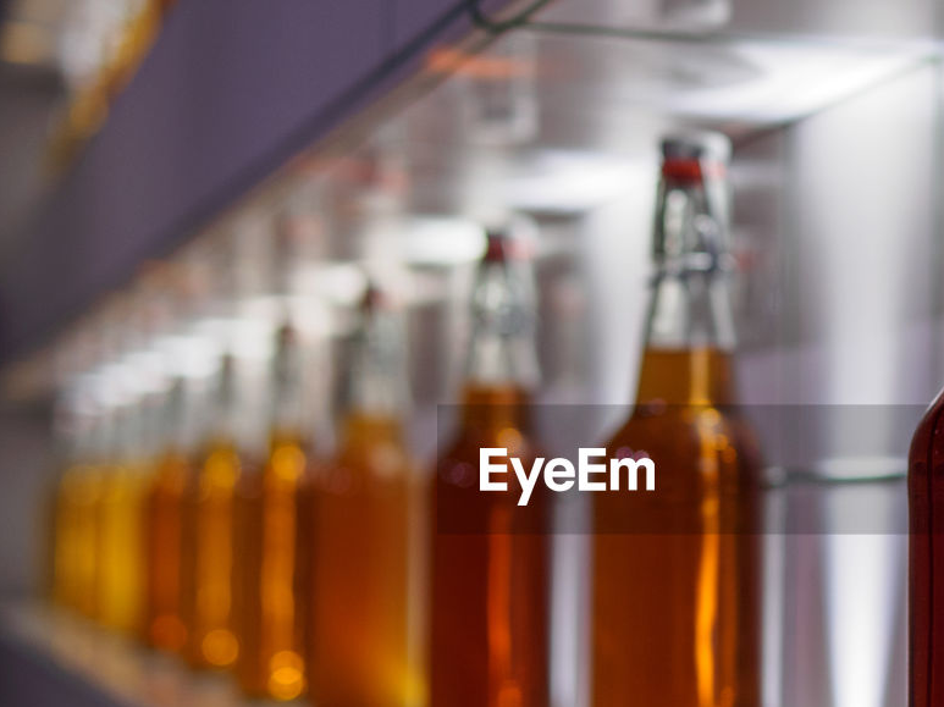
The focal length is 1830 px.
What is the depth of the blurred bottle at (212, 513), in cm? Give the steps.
Opposite edges: (223, 358), (216, 671)
Real size ~ 26.8 cm
Size in pixels = sqrt((223 - 216)**2 + (671 - 358)**2) = 313 px
Distance from the camera = focal length * real size / size in pixels = 1830 * 26.8 / 313 = 156.7 cm
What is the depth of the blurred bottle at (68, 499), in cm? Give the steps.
Opposite edges: (75, 414), (70, 611)
Real size ~ 29.3 cm
Size in pixels = sqrt((75 - 70)**2 + (611 - 414)**2) = 197 px
Distance from the camera = focal length * real size / size in pixels = 1830 * 29.3 / 197 = 272.2 cm
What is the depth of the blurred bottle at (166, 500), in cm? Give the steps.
Opposite edges: (173, 384), (164, 653)
Real size ~ 25.9 cm
Size in pixels = sqrt((173 - 164)**2 + (653 - 384)**2) = 269 px
Distance from the camera = focal length * real size / size in pixels = 1830 * 25.9 / 269 = 176.2 cm
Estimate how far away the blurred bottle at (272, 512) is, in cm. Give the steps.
Opposite edges: (279, 331), (274, 701)
Real size ~ 27.2 cm
Size in pixels = sqrt((279 - 274)**2 + (701 - 331)**2) = 370 px
Distance from the camera = focal length * real size / size in pixels = 1830 * 27.2 / 370 = 134.5 cm
